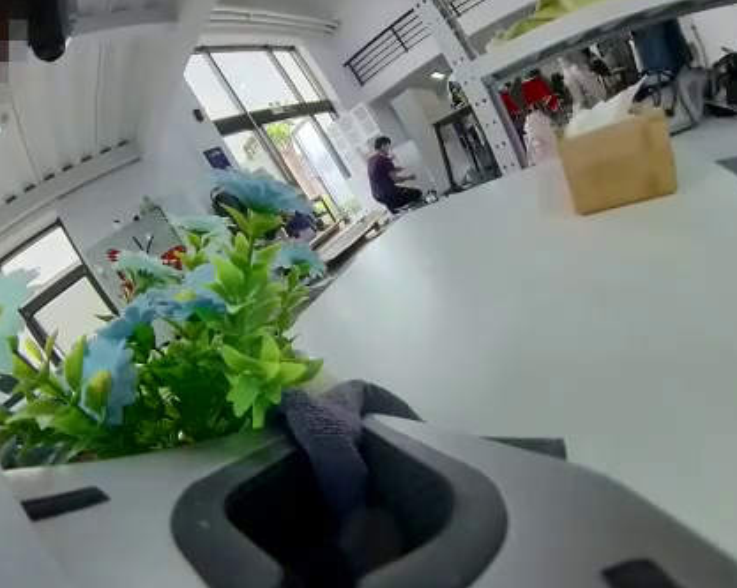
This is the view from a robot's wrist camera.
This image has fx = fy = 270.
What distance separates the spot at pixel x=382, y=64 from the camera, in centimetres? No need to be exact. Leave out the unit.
538
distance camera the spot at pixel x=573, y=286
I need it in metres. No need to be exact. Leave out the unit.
0.18
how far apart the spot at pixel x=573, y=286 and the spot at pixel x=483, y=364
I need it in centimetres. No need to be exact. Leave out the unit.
9
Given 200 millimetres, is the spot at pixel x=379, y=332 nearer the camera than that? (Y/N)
N
